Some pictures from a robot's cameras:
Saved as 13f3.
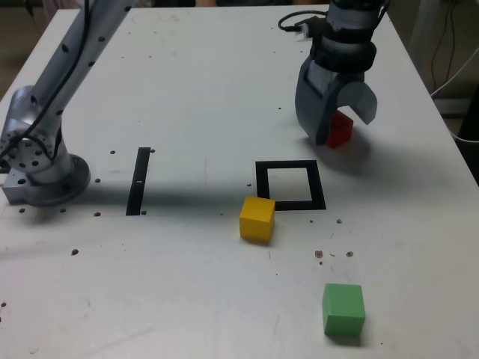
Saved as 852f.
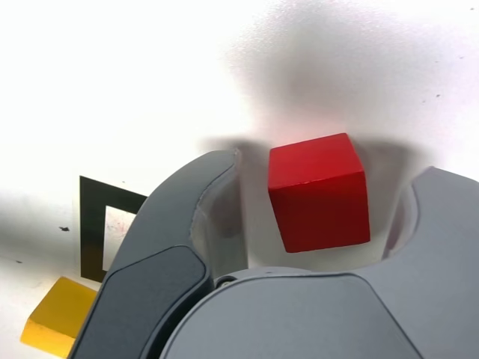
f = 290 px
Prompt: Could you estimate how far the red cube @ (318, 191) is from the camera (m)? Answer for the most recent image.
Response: 0.124 m

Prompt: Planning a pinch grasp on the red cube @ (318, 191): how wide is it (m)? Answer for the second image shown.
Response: 0.040 m

